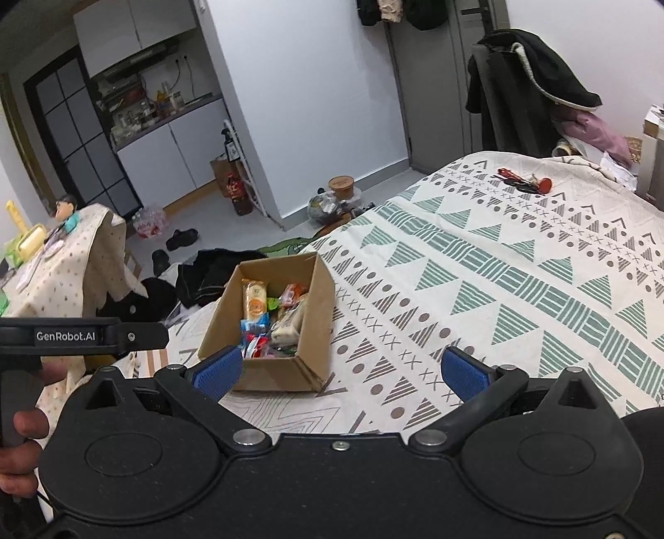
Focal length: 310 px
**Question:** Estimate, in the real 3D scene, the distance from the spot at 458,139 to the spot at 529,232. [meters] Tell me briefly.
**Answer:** Looks like 1.14 metres.

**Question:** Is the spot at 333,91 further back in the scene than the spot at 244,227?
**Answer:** No

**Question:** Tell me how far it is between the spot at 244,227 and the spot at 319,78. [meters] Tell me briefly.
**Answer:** It comes to 0.95 metres.

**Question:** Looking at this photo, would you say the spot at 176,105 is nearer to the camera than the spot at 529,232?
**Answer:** No

